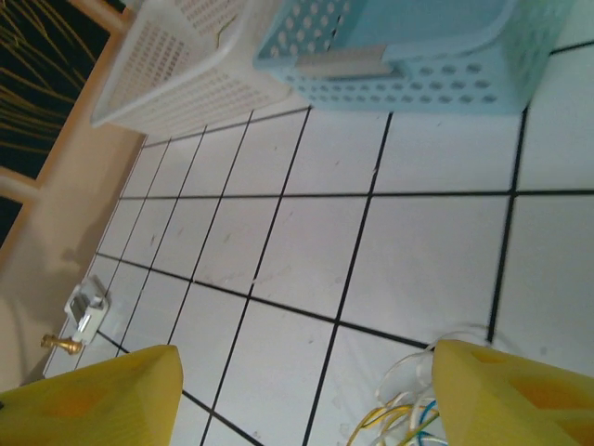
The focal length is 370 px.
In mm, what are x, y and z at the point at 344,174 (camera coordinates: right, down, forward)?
(41, -45, 312)

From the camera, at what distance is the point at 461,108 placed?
0.248m

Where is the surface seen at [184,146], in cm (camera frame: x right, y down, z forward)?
(-16.6, -11.9, 54.1)

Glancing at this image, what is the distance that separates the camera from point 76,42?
64.2 centimetres

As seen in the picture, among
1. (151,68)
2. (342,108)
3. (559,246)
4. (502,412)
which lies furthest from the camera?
(151,68)

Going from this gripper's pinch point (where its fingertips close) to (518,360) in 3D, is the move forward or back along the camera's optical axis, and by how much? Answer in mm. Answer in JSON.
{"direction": "back", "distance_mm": 17}

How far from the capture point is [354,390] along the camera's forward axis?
236 millimetres

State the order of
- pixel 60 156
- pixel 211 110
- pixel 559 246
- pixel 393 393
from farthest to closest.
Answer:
pixel 60 156 > pixel 211 110 > pixel 393 393 > pixel 559 246

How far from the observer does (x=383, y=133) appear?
300 mm

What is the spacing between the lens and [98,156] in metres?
0.676

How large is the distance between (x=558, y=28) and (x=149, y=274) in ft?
1.513

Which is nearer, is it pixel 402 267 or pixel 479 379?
pixel 479 379

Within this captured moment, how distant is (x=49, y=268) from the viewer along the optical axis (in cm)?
63.0

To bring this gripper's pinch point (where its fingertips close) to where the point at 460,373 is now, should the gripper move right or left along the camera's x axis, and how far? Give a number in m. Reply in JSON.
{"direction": "right", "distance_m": 0.033}

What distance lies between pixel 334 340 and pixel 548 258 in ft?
0.462

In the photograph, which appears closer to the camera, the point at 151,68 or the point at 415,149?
the point at 415,149

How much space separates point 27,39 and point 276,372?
2.202ft

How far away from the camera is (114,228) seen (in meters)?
0.596

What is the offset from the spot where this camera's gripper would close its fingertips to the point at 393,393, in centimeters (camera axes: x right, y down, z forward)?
(5.6, 6.6, 12.6)

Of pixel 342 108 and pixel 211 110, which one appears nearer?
pixel 342 108

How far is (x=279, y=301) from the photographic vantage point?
0.305m

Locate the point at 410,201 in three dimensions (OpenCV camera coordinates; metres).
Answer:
(0.081, -0.018, 0.261)

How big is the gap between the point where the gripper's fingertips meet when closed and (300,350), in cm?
19.0

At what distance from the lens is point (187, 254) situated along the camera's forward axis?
424mm

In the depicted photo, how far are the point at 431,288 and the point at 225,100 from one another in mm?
307

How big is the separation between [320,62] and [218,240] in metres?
0.218

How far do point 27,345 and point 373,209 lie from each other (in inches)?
25.41
